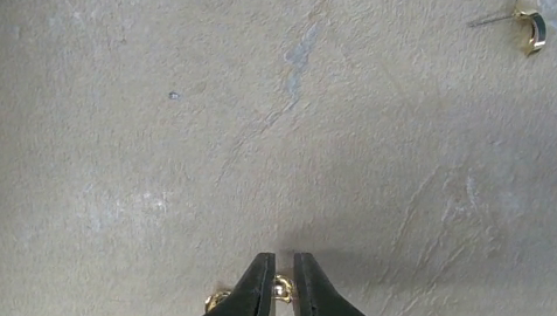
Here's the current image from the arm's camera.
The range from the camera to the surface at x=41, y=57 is 14.4 cm.
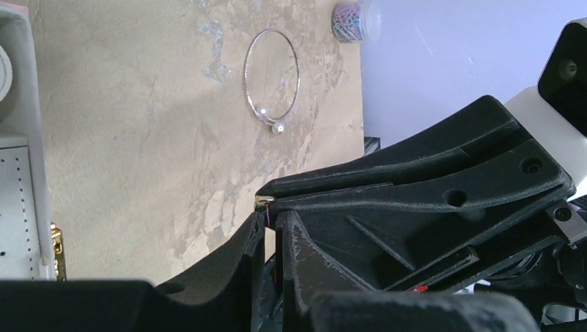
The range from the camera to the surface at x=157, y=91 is 29.2 cm.
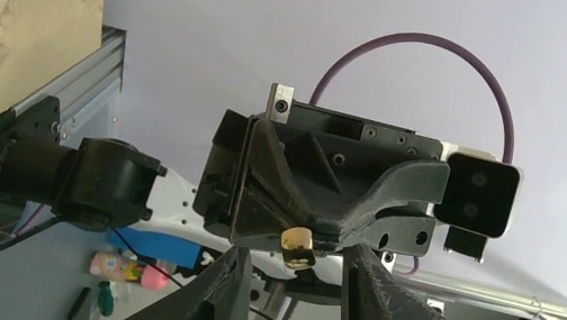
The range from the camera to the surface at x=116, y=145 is 48.2 cm.
